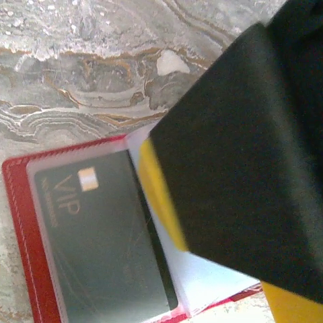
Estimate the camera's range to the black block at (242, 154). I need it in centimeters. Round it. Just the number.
6
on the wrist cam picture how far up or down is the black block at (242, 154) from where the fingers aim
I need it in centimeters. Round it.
5 up
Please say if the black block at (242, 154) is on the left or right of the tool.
right
